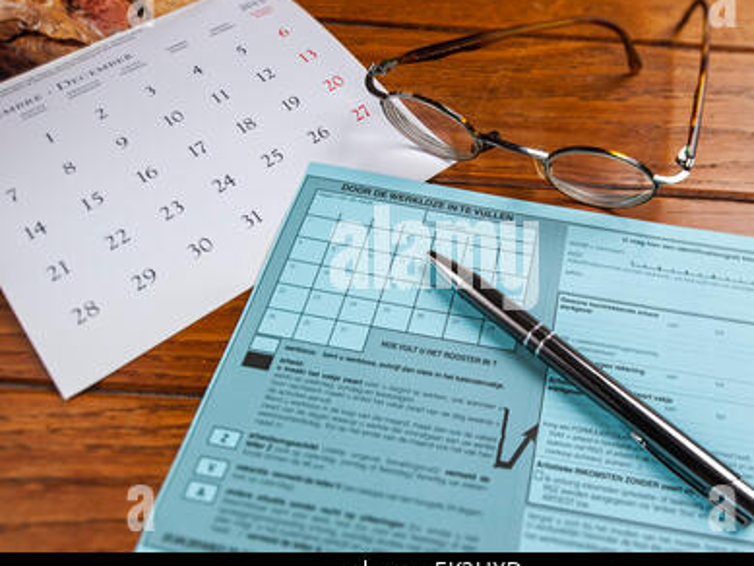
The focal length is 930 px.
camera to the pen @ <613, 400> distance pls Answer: 28.9cm.
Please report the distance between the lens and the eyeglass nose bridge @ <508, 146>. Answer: 33.9cm.
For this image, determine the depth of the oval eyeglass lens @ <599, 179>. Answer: 33.1cm.
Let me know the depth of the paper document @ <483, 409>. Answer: 29.2cm.
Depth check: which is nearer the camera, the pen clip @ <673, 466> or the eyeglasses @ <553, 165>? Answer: The pen clip.
